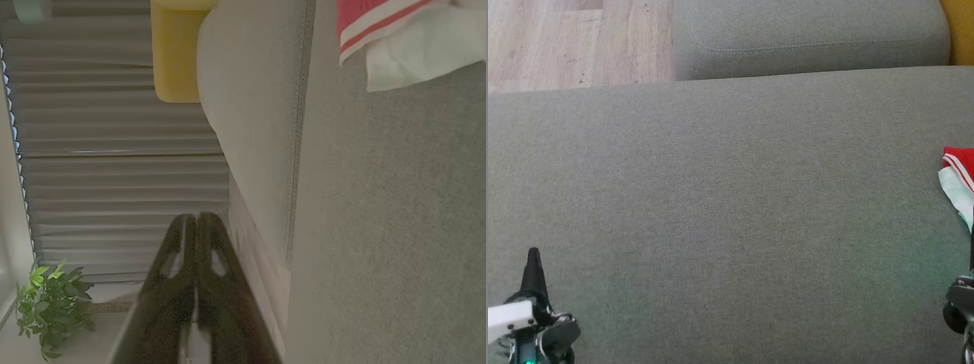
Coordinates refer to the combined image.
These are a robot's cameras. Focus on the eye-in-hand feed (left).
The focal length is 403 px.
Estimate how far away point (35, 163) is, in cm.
385.7
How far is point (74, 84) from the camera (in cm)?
358.0
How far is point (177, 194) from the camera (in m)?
4.008
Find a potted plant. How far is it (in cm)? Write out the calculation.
Pixel: (54, 308)
Edges: (19, 332), (84, 280)
Size in the image = √((84 - 19)² + (332 - 280)²) = 83 px
Real size ≈ 71.6 cm
Depth = focal length · real size / size in the image = 403 · 71.6 / 83 = 347.6 cm
